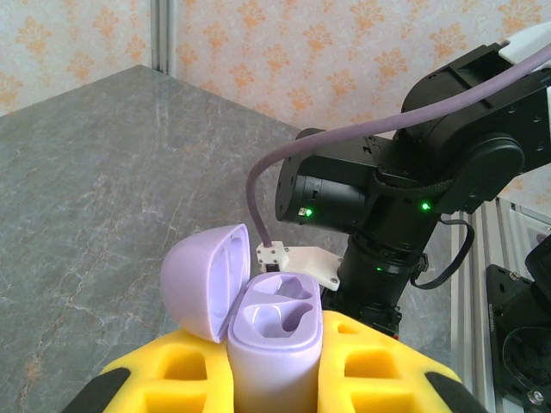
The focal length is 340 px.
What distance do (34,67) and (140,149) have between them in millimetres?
220

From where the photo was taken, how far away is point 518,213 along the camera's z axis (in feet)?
2.037

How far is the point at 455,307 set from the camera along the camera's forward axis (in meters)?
0.432

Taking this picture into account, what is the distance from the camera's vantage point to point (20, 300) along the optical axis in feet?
1.054

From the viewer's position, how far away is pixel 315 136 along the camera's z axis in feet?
0.663

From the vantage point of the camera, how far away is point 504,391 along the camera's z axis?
0.357 meters

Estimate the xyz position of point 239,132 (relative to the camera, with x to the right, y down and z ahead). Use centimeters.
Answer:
(-5.8, -13.9, 62.6)

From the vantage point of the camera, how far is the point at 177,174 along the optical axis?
0.503 m

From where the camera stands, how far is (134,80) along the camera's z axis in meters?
0.686

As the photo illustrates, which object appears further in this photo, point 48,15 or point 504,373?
point 48,15

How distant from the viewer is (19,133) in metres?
0.494

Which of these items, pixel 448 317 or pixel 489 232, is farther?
pixel 489 232

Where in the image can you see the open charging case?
[269,323]

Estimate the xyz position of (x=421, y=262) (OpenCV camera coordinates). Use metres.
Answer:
(0.124, 0.046, 0.278)

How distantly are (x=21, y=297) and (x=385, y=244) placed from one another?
1.113 feet

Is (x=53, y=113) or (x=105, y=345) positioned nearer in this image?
(x=105, y=345)

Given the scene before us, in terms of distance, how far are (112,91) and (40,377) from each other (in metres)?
0.519

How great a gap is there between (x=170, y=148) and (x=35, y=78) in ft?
0.810
